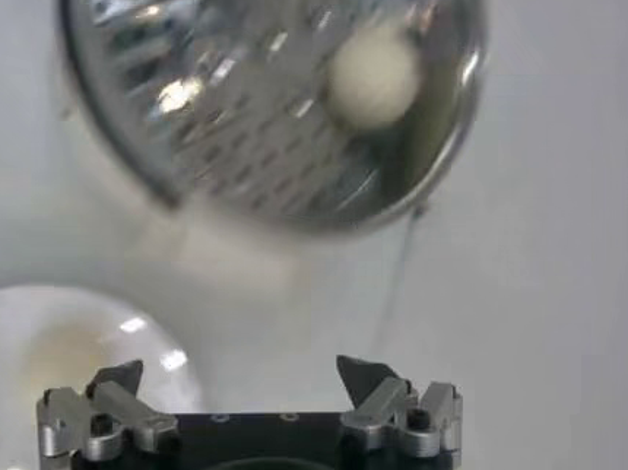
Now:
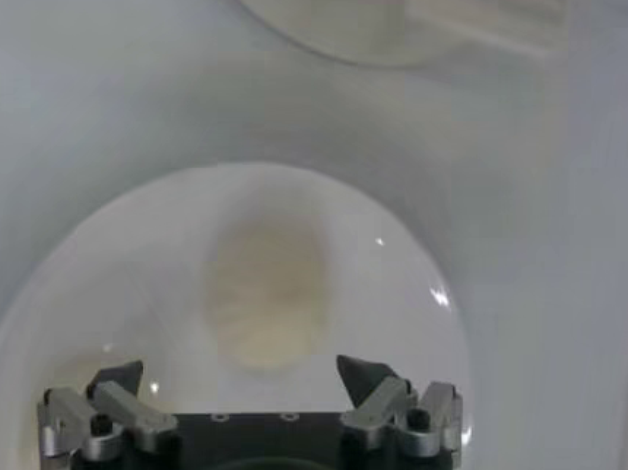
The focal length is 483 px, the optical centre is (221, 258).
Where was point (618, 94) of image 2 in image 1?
[361, 272]
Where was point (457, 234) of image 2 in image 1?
[222, 351]
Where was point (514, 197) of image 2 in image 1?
[271, 331]
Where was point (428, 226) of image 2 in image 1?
[201, 342]
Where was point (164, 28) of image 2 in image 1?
[35, 183]
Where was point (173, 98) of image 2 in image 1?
[31, 230]
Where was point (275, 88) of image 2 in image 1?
[107, 234]
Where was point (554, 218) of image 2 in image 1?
[298, 349]
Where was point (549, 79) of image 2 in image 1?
[312, 255]
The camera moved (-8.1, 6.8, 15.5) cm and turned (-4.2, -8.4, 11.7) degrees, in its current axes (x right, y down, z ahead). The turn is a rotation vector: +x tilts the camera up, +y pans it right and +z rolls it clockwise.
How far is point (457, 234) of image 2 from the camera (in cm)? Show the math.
Same point in image 1: (222, 351)
Lens distortion: small
Corrected for the turn = (222, 351) rotated by (4.2, 8.4, -11.7) degrees = (308, 307)
Parallax in x = 308 - 457 = -149 px
Pixels from centre = 308 - 221 = 87 px
Depth = (focal length * move right - pixels from centre * move ahead) / parallax = (483 * (-8.1) - 87 * 15.5) / (-149) = (-3912.3 - 1348.5) / (-149) = -5260.8 / (-149) = 35.3 cm
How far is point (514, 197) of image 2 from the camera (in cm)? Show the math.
Same point in image 1: (271, 331)
Lens distortion: small
Corrected for the turn = (271, 331) rotated by (4.2, 8.4, -11.7) degrees = (354, 278)
Parallax in x = 354 - 514 = -160 px
Pixels from centre = 354 - 221 = 133 px
Depth = (focal length * move right - pixels from centre * move ahead) / parallax = (483 * (-8.1) - 133 * 15.5) / (-160) = (-3912.3 - 2061.5) / (-160) = -5973.8 / (-160) = 37.3 cm
